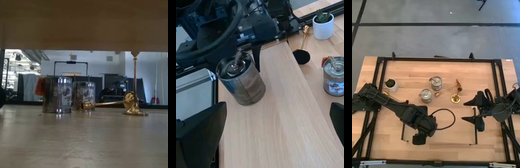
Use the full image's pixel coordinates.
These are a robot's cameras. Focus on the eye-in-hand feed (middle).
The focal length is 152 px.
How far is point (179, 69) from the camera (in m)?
0.744
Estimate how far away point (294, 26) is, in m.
0.672
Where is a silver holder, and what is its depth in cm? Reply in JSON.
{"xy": [242, 81], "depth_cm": 27.8}
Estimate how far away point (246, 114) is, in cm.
32.1
